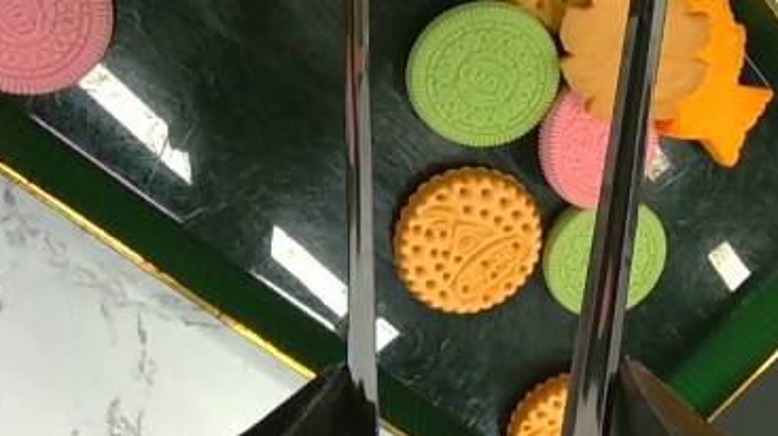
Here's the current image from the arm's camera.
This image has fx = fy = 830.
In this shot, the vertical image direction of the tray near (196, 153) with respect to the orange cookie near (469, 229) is up.
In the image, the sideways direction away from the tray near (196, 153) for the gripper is right.
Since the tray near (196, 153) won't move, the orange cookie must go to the left in the image to meet it.
